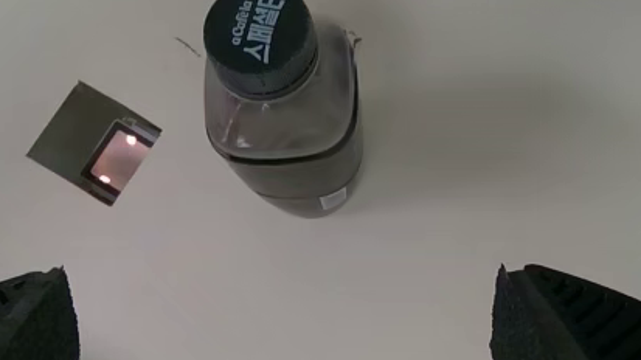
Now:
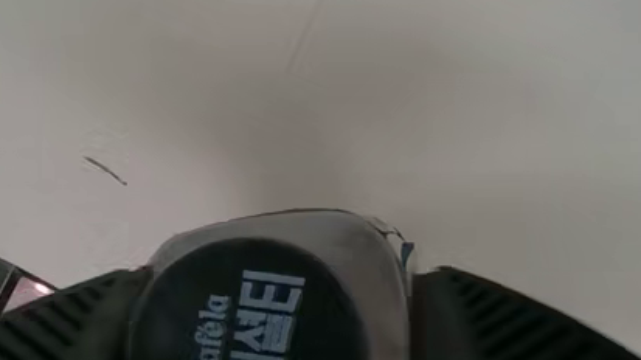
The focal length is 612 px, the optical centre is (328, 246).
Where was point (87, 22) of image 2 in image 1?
out of view
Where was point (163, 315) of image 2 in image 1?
[222, 6]
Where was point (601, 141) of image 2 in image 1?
[534, 53]
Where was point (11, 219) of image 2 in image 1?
[121, 75]
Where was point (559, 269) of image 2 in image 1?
[492, 136]
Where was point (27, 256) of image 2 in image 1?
[128, 99]
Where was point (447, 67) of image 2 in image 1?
out of view
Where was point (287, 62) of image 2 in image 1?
out of view
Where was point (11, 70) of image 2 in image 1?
out of view
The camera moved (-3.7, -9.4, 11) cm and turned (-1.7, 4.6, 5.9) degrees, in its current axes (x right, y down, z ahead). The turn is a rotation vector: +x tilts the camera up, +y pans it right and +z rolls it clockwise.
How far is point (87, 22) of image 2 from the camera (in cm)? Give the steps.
Match in image 1: out of view, so can't triangulate
Depth by eye ≈ 28.0 cm
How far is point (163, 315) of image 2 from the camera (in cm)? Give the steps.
Match in image 1: (222, 6)
Lens distortion: small
With the camera's turn undone = (222, 6) rotated by (1.7, -4.6, -5.9) degrees = (143, -5)
Parallax in y = -5 - 315 = -320 px
Pixels from centre = -5 - 246 = -251 px
Depth = (focal length · move down - pixels from centre · move ahead) / parallax = (612 · (-9.4) - (-251) · 11) / (-320) = (-5752.8 - (-2761)) / (-320) = -2991.8 / (-320) = 9.3 cm
